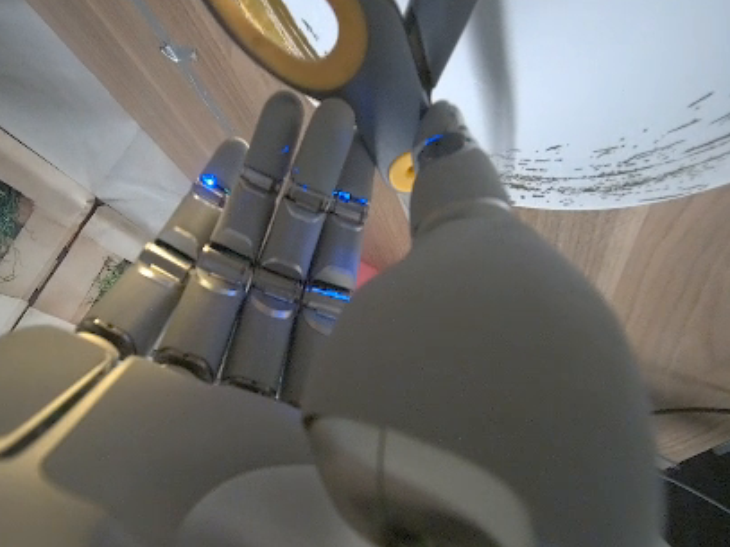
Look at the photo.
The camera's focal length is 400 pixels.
The plate at (x=669, y=67) vs the surface at (x=551, y=149), which is nearer the lens?
plate at (x=669, y=67)

Measure how far the plate at (x=669, y=67) and the surface at (x=140, y=92) are from each other. Measure in mm. Digits only.
527

Depth of the surface at (x=140, y=92) from the viewer? Measure in mm. Digits only.
483

I'd like the distance from the camera to the surface at (x=725, y=60). Measure in mm. Digits only.
152

Which is nearest the camera out of the surface at (x=560, y=207) and the surface at (x=147, y=201)?
surface at (x=560, y=207)

Give me the depth of the surface at (x=703, y=298). Measure in mm. Digits only.
248

How far does the camera sit from the surface at (x=151, y=101)? Measure in mm. Digits only.
489

